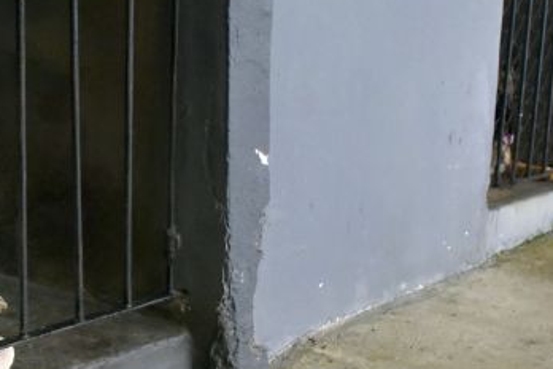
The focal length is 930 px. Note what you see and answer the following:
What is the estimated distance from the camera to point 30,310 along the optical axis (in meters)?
3.16

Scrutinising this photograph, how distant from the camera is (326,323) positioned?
372 cm

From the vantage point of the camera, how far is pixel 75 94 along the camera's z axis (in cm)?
253

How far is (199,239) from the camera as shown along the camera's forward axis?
9.46 ft

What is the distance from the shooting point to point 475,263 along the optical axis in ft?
15.8

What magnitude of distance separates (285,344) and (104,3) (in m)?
1.39

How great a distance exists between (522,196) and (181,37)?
3028 mm

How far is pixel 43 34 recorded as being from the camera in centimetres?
326

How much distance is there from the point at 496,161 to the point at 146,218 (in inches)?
114

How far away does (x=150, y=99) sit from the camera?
297 centimetres

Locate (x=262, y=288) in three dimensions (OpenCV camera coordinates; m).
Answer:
(-0.05, 0.37, 3.29)

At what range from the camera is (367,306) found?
4.00 meters

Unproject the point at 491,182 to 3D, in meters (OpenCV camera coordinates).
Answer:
(1.26, -0.01, 5.53)

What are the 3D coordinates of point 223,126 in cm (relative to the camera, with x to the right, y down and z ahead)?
(-16, -17, 279)

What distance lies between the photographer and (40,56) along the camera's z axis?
329 centimetres

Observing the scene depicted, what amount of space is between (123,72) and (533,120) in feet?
11.1

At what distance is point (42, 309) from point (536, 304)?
2.25 metres

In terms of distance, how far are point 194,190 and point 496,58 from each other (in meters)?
2.38
